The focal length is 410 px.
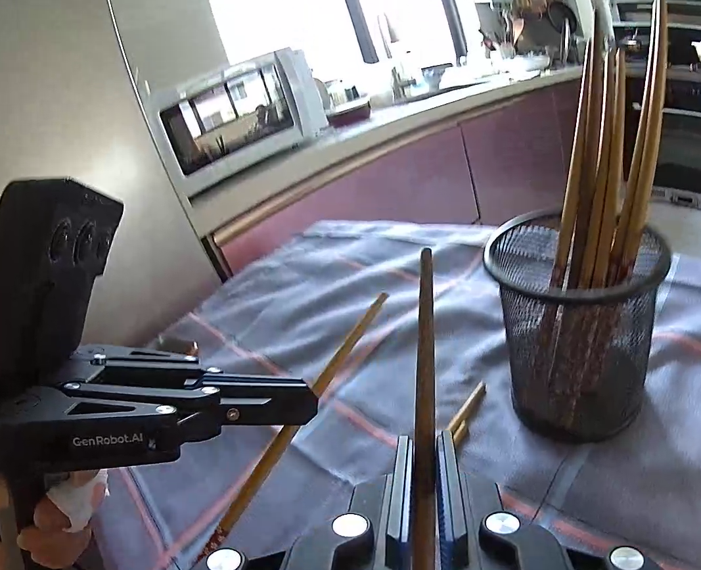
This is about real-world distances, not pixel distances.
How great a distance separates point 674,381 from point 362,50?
1.784 metres

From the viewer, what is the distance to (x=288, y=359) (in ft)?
1.070

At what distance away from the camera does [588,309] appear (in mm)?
132

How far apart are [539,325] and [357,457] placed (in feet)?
0.431

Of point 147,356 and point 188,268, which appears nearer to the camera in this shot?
point 147,356

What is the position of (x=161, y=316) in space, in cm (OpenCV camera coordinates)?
(-27.5, 3.6, 54.0)

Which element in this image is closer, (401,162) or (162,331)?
(162,331)

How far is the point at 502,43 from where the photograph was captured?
1819mm

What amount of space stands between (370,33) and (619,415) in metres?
1.854

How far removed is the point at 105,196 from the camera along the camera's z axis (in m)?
0.166

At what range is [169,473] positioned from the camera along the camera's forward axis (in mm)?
264

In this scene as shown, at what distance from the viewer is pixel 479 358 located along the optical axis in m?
0.253

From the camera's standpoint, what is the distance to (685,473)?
0.418ft

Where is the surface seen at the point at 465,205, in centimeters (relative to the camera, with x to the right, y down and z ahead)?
(31.3, -22.9, 108.6)

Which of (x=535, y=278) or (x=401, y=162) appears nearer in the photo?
(x=535, y=278)

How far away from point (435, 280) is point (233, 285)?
0.267m

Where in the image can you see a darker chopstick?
(424, 341)

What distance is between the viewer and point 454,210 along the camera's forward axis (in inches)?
41.53
